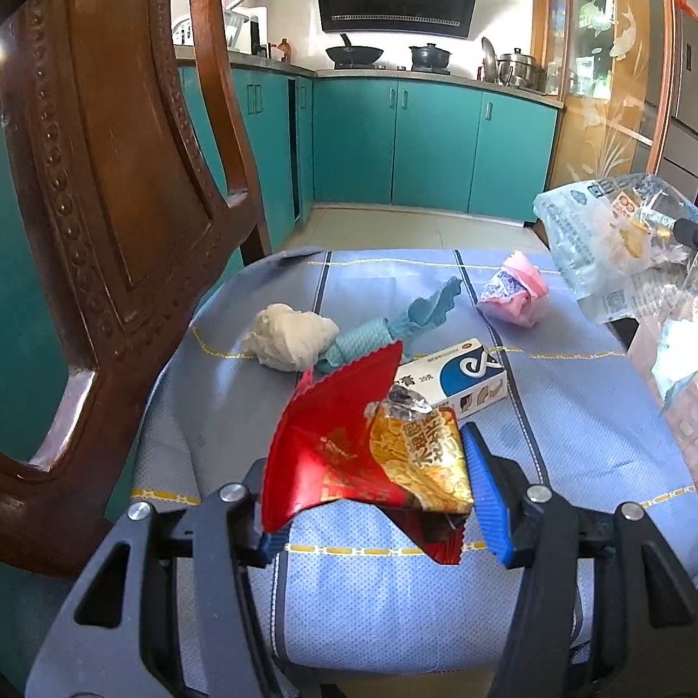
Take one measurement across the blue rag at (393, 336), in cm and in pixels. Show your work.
Real span ~ 11.0 cm
Endpoints: (323, 372), (453, 307)
Span in the image = sqrt((453 - 323)**2 + (372 - 307)**2) = 145 px
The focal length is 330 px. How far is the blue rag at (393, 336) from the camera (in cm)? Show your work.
Depth = focal length * real span / span in the image = 330 * 11.0 / 145 = 25.0 cm
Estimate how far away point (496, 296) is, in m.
0.266
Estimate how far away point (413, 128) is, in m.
1.376
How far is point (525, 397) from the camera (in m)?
0.237
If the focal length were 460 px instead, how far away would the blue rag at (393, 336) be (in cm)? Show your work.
Depth = focal length * real span / span in the image = 460 * 11.0 / 145 = 34.9 cm
